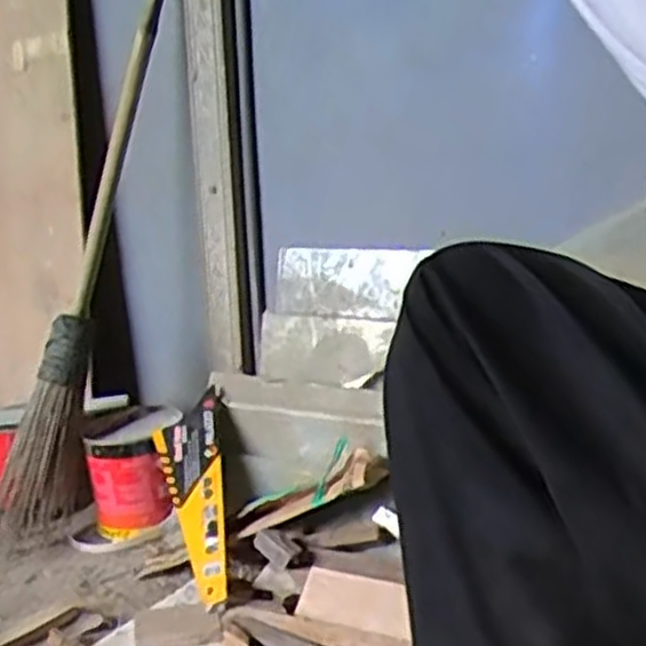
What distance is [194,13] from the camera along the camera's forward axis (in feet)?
4.285

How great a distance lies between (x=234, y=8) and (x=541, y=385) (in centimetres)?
95.5

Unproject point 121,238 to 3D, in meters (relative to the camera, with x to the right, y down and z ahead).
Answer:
(-0.325, -0.137, 1.380)

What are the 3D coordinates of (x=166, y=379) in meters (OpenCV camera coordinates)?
(-0.270, 0.096, 1.476)

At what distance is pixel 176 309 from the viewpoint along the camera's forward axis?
4.852ft

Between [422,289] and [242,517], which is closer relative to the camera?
[422,289]

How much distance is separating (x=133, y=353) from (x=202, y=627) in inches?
22.82

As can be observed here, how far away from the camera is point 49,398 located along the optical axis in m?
1.237

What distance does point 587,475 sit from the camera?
47.1cm

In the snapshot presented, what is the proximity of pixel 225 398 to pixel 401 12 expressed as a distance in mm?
606

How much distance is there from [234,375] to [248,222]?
0.234 m

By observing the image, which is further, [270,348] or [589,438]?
[270,348]

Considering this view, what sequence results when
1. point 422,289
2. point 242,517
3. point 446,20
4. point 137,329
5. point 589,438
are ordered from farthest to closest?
1. point 137,329
2. point 446,20
3. point 242,517
4. point 422,289
5. point 589,438

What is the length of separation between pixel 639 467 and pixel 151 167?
41.84 inches

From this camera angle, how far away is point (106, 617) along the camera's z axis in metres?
1.037

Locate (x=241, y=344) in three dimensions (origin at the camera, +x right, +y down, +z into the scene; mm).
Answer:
(-127, 34, 1339)

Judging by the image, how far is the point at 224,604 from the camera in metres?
1.008

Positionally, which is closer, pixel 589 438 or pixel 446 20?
pixel 589 438

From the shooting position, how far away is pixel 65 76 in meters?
1.499

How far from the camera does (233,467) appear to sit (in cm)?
116.6

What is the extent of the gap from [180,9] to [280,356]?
1.884 feet

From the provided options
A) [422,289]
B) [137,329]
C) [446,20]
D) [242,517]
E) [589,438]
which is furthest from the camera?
[137,329]

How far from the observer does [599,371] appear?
1.596ft
